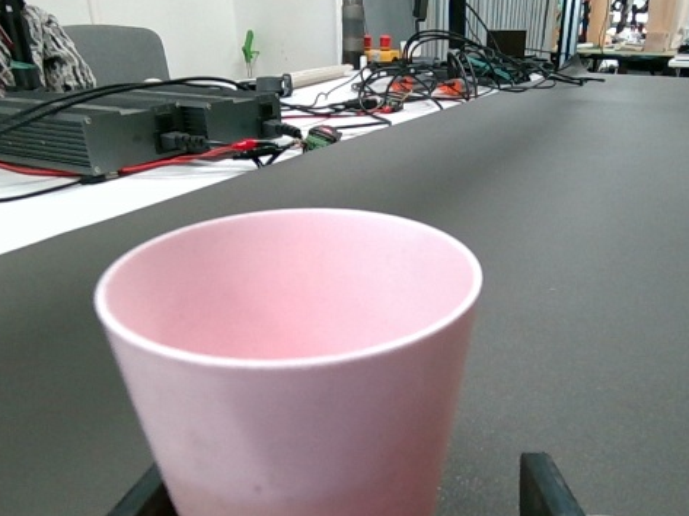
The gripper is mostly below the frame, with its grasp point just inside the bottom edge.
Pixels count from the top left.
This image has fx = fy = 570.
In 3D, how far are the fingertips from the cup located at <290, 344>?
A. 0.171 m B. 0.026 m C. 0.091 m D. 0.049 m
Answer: D.
